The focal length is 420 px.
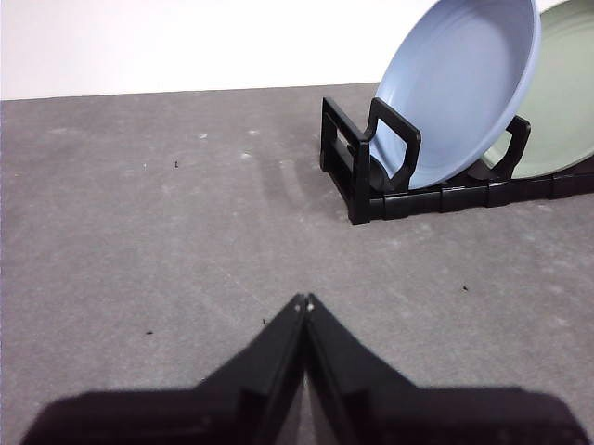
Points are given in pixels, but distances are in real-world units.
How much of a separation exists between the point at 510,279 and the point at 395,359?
0.395 ft

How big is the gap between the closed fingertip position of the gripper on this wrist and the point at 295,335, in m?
0.027

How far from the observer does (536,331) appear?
0.887ft

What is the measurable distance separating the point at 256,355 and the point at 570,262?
1.052ft

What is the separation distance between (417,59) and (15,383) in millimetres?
428

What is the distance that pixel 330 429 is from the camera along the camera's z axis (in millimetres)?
86

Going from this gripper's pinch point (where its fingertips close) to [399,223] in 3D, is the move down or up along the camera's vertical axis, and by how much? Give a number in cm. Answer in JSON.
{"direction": "up", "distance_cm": 2.6}

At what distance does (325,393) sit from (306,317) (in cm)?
2.5

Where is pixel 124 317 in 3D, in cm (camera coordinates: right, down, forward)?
(-11.8, 6.2, 27.9)

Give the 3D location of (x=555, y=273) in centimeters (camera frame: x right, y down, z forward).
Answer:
(18.9, 3.7, 31.8)

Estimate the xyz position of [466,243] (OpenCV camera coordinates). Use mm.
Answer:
(134, 17, 349)

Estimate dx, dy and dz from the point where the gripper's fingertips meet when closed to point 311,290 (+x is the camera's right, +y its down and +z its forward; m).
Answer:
(0.005, 0.022, 0.169)

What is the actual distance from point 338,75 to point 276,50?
0.382ft

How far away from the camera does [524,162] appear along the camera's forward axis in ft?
1.315

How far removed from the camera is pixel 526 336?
26.7 centimetres

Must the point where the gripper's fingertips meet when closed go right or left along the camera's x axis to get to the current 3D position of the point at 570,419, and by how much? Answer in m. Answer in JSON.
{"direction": "right", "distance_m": 0.033}

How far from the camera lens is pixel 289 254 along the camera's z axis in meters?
0.335

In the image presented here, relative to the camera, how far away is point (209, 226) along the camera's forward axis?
36.6 centimetres

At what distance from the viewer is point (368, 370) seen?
84 mm

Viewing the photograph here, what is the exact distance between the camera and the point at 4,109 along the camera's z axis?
613 mm

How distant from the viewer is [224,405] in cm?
5.5

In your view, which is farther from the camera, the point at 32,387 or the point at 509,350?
the point at 509,350

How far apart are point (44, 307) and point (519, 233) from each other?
1.213ft

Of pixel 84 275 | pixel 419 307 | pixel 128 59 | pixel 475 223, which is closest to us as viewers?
pixel 419 307

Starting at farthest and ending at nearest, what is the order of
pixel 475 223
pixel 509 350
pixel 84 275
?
pixel 475 223 → pixel 84 275 → pixel 509 350

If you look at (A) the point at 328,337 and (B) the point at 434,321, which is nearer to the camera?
(A) the point at 328,337

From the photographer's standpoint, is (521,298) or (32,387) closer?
(32,387)
